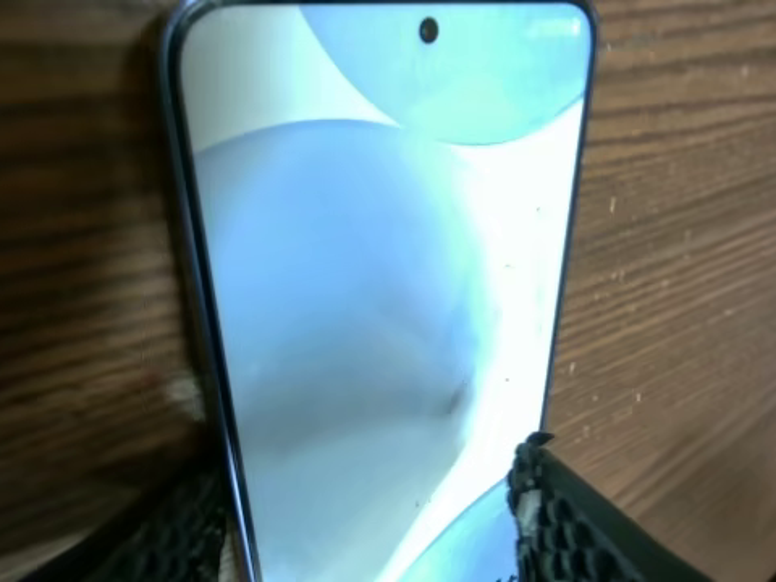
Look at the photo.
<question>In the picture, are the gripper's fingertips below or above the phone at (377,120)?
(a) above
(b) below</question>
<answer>b</answer>
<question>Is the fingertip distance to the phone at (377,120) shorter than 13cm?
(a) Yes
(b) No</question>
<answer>a</answer>
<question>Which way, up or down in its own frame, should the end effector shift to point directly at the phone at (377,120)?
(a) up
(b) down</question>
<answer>a</answer>
